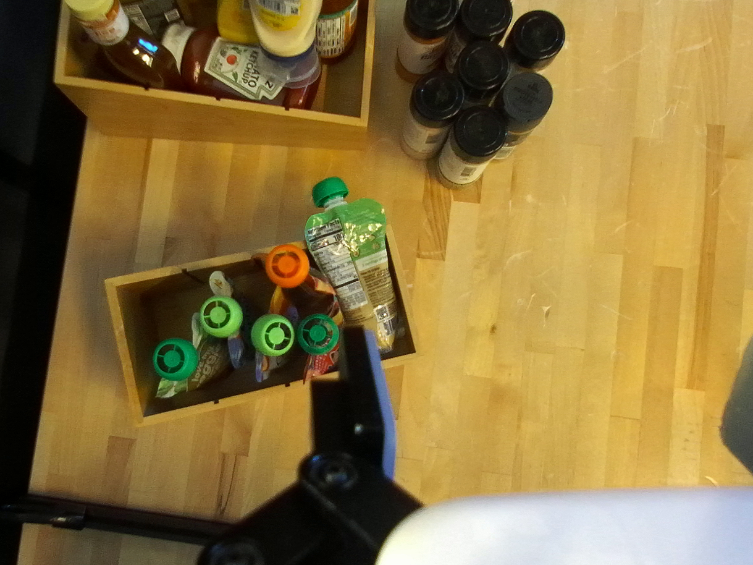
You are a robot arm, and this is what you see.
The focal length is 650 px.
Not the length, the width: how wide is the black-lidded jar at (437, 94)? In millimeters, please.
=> About 39 mm across.
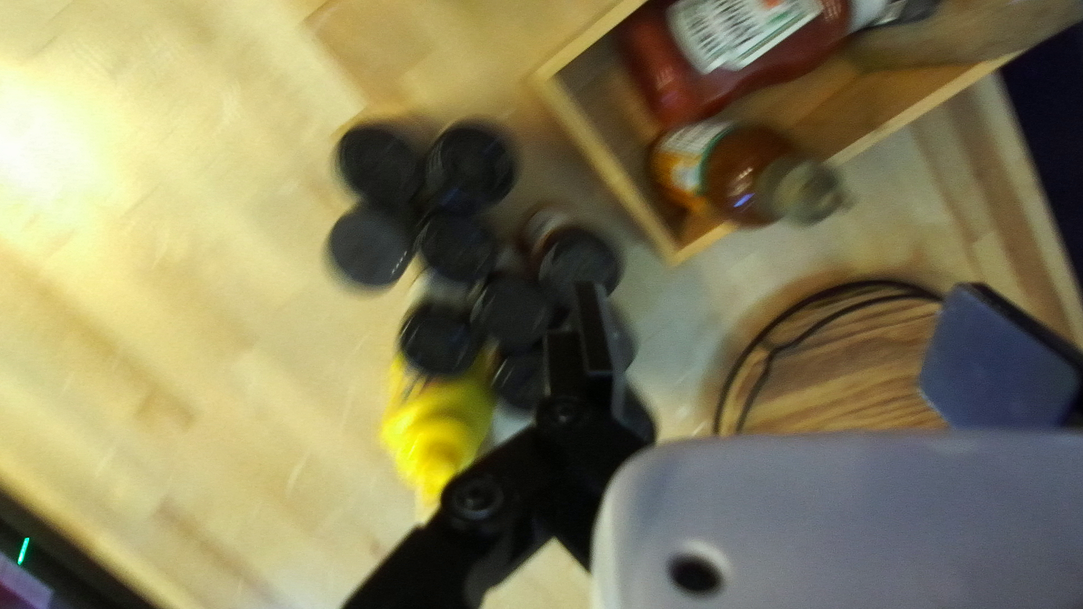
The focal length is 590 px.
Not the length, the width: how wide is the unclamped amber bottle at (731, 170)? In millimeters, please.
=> About 51 mm across.
